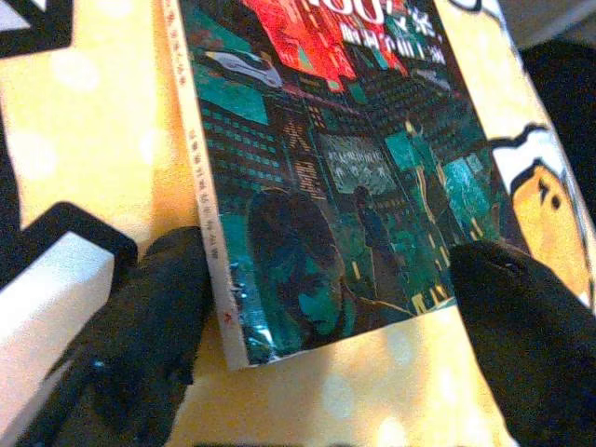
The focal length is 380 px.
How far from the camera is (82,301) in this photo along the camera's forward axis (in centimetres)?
8.3

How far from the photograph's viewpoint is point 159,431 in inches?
2.72

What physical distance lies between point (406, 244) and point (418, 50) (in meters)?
0.101

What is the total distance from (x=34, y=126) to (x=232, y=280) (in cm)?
5.8

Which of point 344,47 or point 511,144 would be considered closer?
point 344,47

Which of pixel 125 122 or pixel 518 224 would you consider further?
pixel 518 224

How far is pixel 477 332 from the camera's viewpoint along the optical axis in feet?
0.290

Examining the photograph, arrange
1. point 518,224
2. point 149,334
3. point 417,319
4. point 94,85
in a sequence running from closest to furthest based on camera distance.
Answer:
point 149,334
point 94,85
point 417,319
point 518,224

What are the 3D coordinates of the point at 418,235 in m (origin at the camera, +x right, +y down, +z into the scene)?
(0.044, 0.003, 0.141)

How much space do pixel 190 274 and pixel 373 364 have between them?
0.073 metres

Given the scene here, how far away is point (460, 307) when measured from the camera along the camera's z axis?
0.313 feet

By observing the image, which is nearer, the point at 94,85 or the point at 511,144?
the point at 94,85

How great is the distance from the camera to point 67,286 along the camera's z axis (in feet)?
0.270

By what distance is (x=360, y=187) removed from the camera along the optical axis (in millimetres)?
129

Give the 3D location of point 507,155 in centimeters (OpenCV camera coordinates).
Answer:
(11.4, -3.8, 20.6)

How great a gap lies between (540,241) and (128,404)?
0.705 ft

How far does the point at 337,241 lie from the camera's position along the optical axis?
11.5 cm

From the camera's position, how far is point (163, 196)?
0.097 metres

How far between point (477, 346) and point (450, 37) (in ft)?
0.583

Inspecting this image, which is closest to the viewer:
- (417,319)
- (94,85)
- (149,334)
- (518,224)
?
(149,334)

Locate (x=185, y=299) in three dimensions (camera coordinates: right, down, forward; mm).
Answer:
(-23, 15, 78)

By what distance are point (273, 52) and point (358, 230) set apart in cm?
6.2

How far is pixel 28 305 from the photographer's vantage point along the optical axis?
0.078 meters
